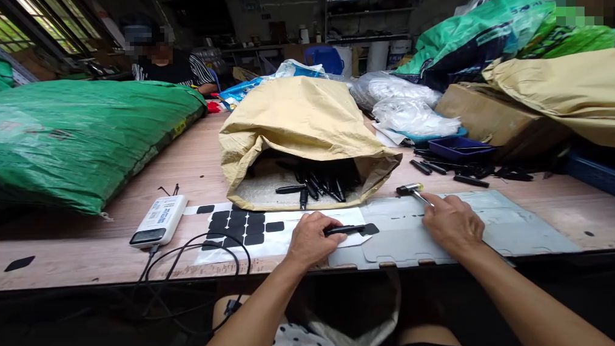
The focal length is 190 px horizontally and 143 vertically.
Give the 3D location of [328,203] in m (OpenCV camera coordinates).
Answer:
(0.048, 0.093, 0.457)

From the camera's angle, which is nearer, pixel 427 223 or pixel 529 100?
pixel 427 223

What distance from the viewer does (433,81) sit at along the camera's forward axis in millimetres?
725

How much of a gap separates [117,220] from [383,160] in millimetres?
661

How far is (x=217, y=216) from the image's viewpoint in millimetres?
446

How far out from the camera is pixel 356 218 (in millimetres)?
417

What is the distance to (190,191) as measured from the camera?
1.704ft

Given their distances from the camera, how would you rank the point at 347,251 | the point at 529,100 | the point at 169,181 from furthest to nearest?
the point at 169,181 > the point at 529,100 > the point at 347,251

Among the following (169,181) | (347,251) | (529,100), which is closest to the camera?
(347,251)

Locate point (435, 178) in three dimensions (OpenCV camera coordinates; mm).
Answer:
(339, 19, 508)

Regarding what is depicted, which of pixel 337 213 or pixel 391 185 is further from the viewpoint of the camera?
pixel 391 185

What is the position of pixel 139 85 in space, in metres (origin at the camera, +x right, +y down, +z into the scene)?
(-0.568, -0.391, 0.599)

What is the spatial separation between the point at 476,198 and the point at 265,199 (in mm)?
494

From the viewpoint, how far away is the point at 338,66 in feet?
7.34

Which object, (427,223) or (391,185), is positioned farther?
(391,185)

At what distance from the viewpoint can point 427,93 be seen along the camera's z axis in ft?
2.30

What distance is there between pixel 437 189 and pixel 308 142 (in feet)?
1.16

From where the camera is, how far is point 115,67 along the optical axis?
2.14 metres

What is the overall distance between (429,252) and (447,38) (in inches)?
35.21

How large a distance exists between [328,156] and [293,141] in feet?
0.35

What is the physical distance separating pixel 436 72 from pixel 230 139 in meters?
0.83

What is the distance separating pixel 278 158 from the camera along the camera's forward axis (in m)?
0.59

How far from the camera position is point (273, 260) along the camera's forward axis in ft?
1.18
